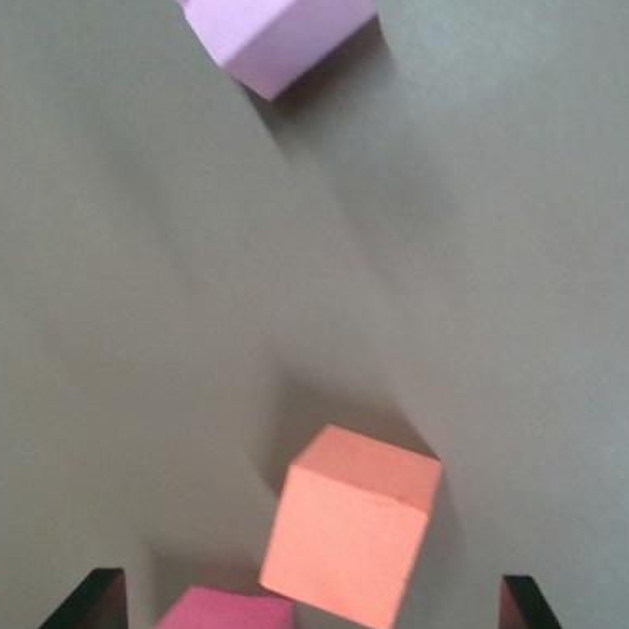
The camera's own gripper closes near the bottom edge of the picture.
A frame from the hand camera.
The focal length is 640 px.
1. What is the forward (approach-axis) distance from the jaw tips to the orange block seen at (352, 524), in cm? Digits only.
9.6
